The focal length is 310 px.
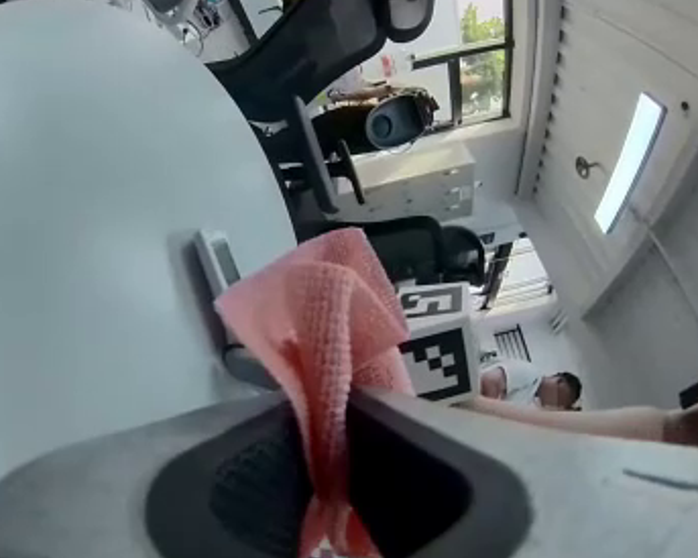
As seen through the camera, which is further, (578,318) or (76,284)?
(578,318)

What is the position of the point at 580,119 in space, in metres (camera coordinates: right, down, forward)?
(2.340, -1.507, 2.420)

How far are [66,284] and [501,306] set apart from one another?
534.3cm

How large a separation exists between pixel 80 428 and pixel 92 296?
70 mm

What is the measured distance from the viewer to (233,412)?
0.085 m

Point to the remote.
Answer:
[218, 269]

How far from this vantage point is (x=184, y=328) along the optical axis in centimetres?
20.9

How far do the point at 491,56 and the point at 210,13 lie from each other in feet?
9.376

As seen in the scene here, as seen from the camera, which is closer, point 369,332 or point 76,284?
point 369,332

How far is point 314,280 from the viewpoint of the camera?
10.0cm

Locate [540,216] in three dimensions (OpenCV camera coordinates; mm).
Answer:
(2607, -784, 3784)

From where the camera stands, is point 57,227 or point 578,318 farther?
point 578,318

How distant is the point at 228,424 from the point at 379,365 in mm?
55

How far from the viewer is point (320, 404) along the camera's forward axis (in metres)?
0.096

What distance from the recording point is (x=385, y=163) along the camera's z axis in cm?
328.8

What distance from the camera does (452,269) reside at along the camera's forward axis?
1.117m

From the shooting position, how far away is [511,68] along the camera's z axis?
2796mm

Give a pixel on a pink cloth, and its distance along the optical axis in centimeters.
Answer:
(330,326), 9.8 centimeters

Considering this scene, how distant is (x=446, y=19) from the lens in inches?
93.96
